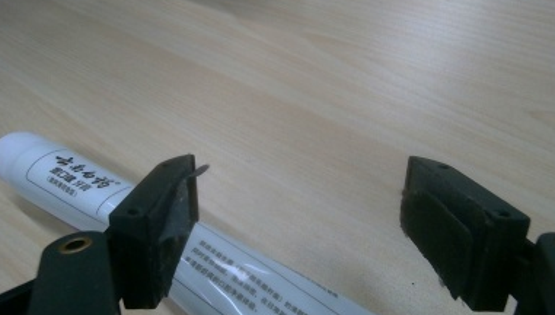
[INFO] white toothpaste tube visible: Yes.
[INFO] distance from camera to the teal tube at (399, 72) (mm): Teal tube not visible.
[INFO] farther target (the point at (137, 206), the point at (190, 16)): point at (190, 16)
